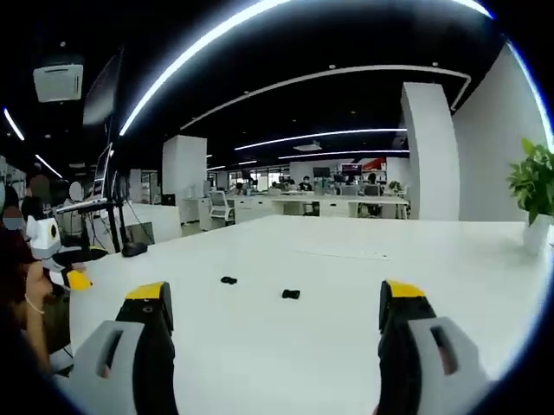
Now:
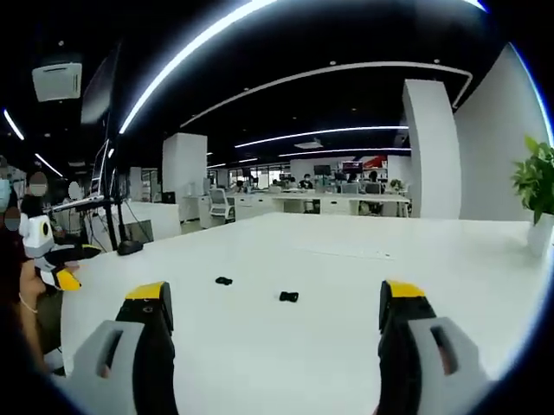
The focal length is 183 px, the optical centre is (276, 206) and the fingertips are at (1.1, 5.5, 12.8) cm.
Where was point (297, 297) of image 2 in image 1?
[299, 294]
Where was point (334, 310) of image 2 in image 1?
[334, 308]
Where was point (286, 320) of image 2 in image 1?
[287, 319]
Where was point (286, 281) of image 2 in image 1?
[288, 280]
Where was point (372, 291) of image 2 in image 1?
[372, 291]
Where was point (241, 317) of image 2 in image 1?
[246, 314]
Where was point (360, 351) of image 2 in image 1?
[360, 351]
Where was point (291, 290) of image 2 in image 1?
[293, 289]
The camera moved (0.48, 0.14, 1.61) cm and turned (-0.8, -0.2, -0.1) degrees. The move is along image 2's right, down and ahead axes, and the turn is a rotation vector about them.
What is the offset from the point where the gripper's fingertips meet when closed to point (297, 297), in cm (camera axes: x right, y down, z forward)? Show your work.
Same point in image 1: (299, 294)
Lens distortion: small
Corrected for the turn = (299, 294) rotated by (0.8, 0.2, 0.1) degrees = (299, 291)
Shift in y = 291 - 297 = -6 px, too small to triangulate
Estimated depth ≈ 26.8 cm
Right of the camera ≈ 3.4 cm
Down from the camera ≈ 14.6 cm
From the fingertips = (right, down, depth) - fingertips = (3.4, 14.6, 26.8) - (1.1, 5.5, 12.8) = (2.3, 9.1, 14.0) cm
Between the fingers? no
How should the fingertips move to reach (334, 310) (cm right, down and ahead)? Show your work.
Same point in image 1: (334, 308)
Lens distortion: too large to triangulate
Estimated depth ≈ 22.5 cm
Right of the camera ≈ 8.4 cm
Down from the camera ≈ 15.2 cm
From the fingertips = (right, down, depth) - fingertips = (8.4, 15.2, 22.5) - (1.1, 5.5, 12.8) = (7.3, 9.7, 9.7) cm
Between the fingers? no
